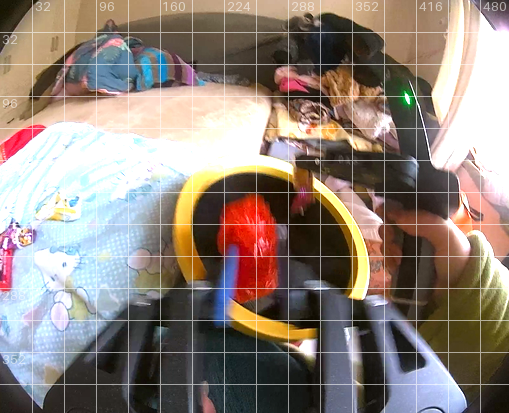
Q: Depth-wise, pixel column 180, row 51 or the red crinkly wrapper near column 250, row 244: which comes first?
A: red crinkly wrapper near column 250, row 244
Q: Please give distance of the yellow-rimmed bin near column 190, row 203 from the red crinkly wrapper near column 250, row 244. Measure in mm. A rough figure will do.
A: 106
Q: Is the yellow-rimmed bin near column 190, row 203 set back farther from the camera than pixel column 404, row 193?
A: Yes.
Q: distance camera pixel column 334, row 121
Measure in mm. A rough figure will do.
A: 871
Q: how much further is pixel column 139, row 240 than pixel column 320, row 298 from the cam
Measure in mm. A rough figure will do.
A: 138
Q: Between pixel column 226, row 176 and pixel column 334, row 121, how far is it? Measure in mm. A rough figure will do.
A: 837
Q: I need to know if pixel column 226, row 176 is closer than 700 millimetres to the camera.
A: Yes.
